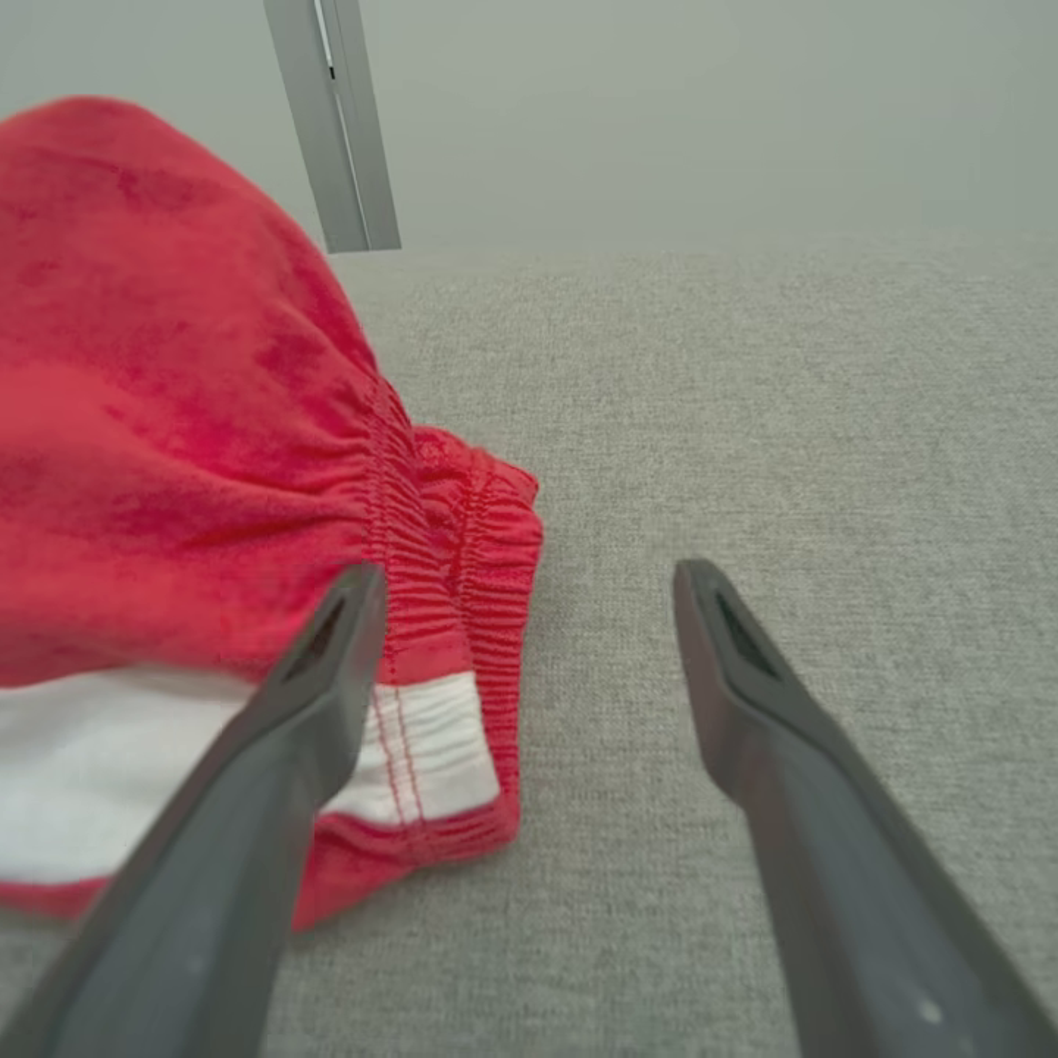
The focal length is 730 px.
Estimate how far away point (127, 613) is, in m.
0.11
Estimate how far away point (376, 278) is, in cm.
32.7
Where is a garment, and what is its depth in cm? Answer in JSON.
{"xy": [3, 469], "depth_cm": 10.9}
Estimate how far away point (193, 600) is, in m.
0.12
